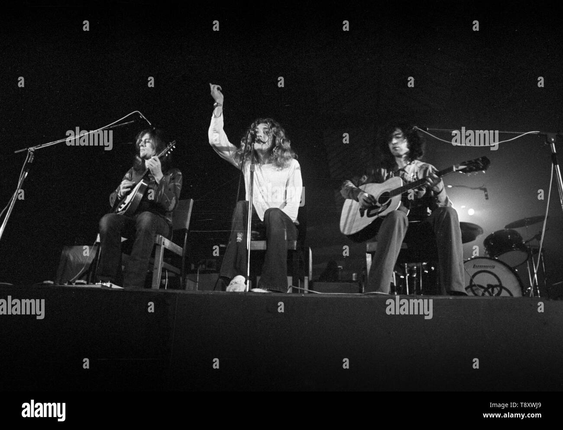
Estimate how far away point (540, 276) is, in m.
3.115
